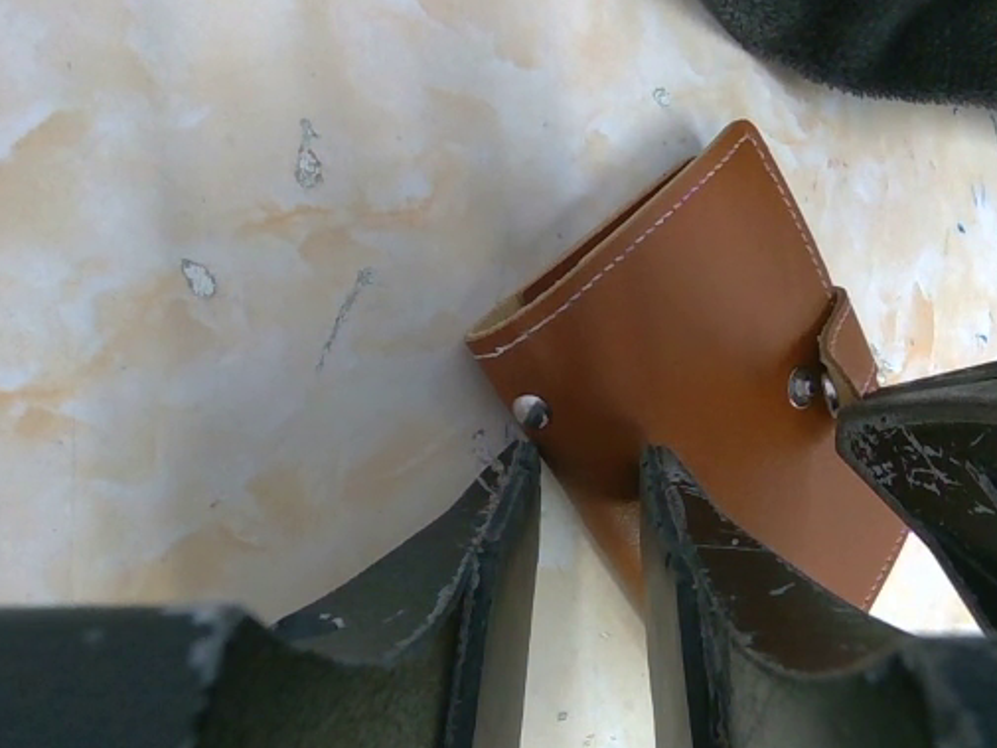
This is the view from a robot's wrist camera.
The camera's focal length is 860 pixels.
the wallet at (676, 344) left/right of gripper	right
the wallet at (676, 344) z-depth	16 centimeters
